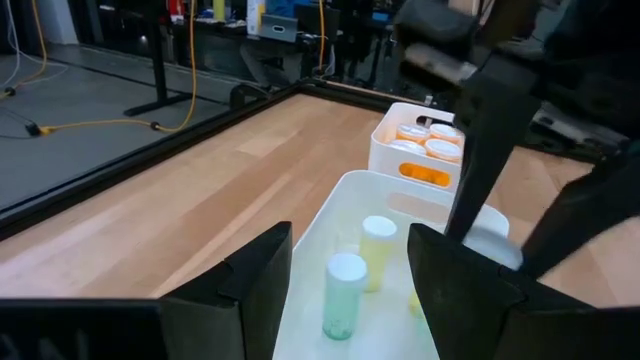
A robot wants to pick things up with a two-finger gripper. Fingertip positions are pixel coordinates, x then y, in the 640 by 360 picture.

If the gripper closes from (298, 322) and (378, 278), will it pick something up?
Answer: Yes

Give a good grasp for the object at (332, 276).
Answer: [[295, 317], [380, 281]]

